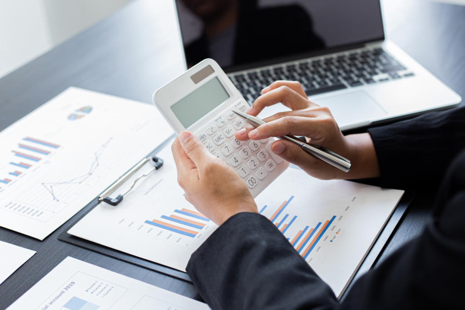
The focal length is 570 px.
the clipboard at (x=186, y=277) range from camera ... 18.8 inches.
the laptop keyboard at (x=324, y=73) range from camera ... 28.5 inches.
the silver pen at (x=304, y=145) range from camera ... 20.5 inches.
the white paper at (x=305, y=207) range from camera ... 21.0 inches.
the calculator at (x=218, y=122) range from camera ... 21.6 inches.
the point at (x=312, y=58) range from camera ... 29.8 inches.
